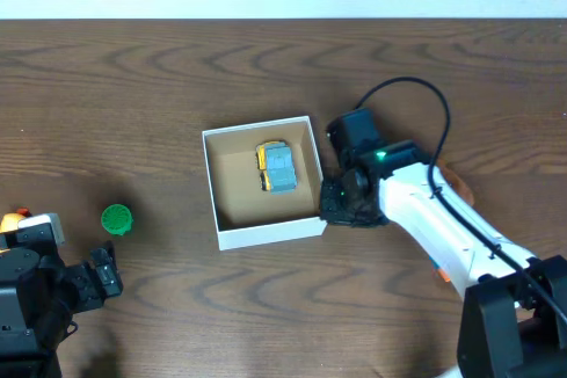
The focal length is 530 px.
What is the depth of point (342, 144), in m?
0.704
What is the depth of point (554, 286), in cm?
44.0
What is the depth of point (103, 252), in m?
0.637
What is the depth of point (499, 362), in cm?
44.4
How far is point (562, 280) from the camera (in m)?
0.441
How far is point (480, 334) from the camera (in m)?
0.451
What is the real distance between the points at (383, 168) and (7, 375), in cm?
43.9
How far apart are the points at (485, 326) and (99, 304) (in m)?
0.420
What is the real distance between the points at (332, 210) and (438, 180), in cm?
23.1
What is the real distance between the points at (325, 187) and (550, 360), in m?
0.397
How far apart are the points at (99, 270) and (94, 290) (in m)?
0.025
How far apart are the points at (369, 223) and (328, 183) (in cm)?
8.3
